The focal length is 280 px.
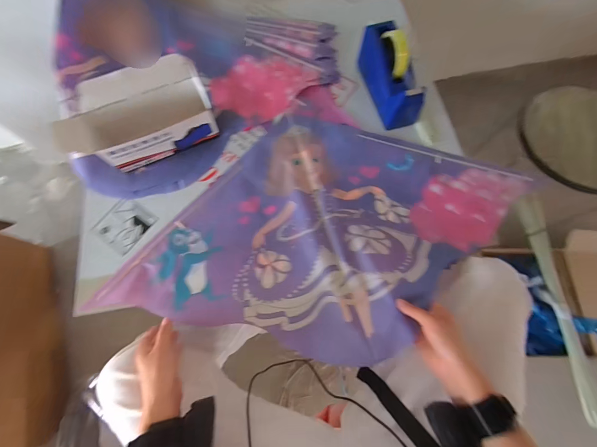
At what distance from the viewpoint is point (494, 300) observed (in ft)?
1.491

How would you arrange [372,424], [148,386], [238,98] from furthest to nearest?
[238,98], [372,424], [148,386]

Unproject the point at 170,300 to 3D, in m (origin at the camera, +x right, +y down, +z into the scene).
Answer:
(-0.229, 0.138, 0.504)

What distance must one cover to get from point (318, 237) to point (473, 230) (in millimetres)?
302

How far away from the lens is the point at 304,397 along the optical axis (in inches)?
33.21

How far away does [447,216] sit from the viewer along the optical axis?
0.554 meters

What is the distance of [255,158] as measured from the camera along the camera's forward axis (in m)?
0.595

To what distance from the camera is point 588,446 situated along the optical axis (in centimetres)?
78.0

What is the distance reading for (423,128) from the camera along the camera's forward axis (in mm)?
614

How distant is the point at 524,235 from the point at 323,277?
35.46 inches

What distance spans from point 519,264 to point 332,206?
2.714ft

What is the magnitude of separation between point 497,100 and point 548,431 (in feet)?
4.068

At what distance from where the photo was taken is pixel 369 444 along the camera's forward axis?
1.271ft

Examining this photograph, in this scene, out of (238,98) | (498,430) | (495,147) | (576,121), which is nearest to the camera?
(498,430)

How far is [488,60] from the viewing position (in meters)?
1.568

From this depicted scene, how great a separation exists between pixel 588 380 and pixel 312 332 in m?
0.905

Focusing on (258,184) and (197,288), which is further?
(258,184)

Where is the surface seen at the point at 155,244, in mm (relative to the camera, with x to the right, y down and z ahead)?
(-274, 40, 540)

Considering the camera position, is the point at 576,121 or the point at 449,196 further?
the point at 576,121

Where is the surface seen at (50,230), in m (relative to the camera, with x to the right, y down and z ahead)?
(-0.936, 0.027, 1.059)

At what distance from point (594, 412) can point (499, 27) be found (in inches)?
66.60

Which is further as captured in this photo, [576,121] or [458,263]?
[576,121]

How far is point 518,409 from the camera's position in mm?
404
